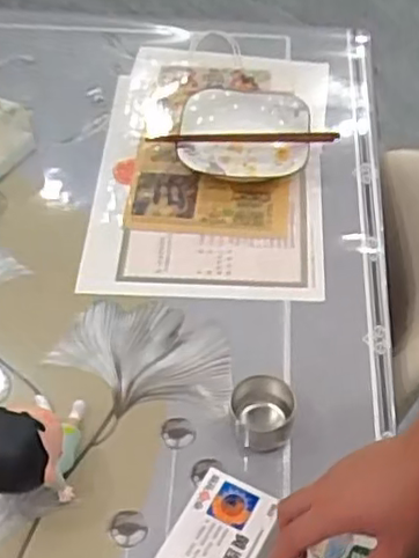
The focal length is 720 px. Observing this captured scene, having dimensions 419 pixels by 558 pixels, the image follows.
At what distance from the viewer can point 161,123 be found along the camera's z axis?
1.11 metres

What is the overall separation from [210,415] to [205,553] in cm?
16.5

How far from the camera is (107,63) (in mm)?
1199

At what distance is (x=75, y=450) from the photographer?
72.5 cm

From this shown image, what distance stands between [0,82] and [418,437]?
0.92 metres

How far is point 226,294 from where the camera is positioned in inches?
34.48

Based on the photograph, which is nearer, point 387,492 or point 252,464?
point 387,492

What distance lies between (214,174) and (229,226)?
0.08 m

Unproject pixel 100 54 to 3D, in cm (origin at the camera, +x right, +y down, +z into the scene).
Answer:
(-17.1, -35.3, 121.8)

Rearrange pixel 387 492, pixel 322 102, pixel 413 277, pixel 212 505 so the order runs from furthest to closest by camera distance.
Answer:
pixel 322 102, pixel 413 277, pixel 212 505, pixel 387 492

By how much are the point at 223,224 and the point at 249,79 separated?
305 mm

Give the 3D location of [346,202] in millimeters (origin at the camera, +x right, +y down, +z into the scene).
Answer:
(191, -106, 1008)

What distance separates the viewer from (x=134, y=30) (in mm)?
1257

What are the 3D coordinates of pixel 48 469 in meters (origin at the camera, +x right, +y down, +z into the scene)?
(-0.147, 0.173, 0.657)

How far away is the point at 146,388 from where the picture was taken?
79.0 cm

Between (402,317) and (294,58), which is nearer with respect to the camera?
(402,317)

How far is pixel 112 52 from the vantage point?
47.86 inches

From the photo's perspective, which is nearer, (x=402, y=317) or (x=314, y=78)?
(x=402, y=317)

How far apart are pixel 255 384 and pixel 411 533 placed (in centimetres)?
27.3

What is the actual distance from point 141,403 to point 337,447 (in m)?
0.21

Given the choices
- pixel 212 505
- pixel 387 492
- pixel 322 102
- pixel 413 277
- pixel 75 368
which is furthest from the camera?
pixel 322 102

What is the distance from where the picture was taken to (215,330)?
2.755 feet

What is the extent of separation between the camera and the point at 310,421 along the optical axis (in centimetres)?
74.2
